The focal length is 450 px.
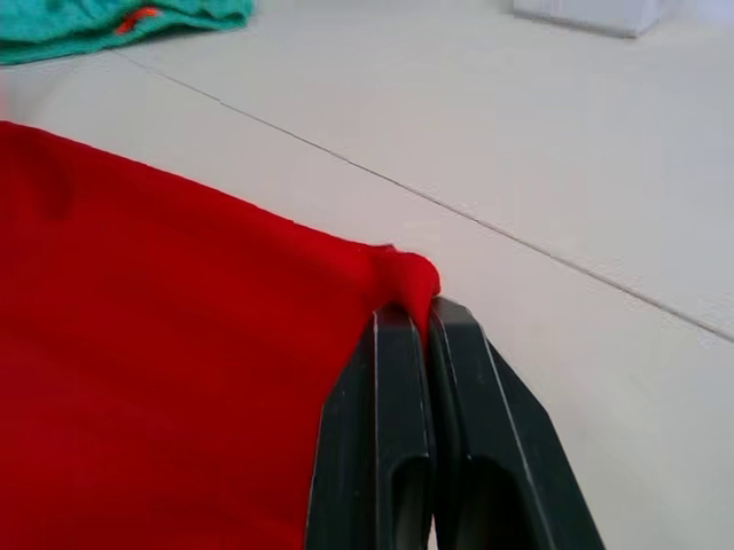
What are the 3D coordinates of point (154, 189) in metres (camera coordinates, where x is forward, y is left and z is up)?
(0.204, 0.098, 0.037)

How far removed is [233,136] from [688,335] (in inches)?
9.55

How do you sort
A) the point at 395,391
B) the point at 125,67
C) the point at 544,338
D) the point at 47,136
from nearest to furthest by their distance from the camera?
the point at 395,391, the point at 544,338, the point at 47,136, the point at 125,67

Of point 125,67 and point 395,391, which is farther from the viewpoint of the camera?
point 125,67

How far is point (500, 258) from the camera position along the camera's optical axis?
0.181 m

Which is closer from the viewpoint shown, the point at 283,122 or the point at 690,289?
the point at 690,289

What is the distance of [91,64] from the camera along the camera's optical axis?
369mm

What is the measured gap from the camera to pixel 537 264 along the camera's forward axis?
0.178 metres

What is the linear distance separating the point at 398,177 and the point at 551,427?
0.596ft

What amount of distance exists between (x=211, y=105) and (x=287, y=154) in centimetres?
8.9

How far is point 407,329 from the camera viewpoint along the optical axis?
73 mm

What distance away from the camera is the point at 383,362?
6.6 centimetres

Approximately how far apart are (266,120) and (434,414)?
10.09 inches

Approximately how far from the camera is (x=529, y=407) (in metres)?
0.062

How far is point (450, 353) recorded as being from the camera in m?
0.067

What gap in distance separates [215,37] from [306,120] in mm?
212

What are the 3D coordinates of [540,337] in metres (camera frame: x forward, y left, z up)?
(0.151, -0.058, -0.022)

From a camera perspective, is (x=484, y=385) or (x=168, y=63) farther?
(x=168, y=63)

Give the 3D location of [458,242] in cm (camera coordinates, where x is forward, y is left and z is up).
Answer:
(18.9, -3.7, 1.2)

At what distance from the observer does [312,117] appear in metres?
0.281

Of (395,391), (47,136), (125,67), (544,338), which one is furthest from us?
(125,67)

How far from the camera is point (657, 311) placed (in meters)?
0.159

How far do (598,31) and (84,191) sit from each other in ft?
1.354
